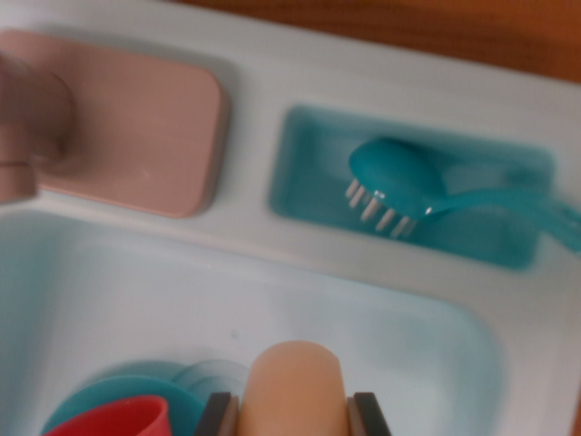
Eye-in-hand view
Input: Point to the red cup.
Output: (122, 421)
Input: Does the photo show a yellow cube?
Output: No.
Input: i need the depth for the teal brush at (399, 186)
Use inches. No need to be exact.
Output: About 8 inches.
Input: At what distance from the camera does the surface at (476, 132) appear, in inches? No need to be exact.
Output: About 7 inches.
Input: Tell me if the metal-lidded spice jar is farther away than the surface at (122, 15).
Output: Metal-lidded spice jar not visible.
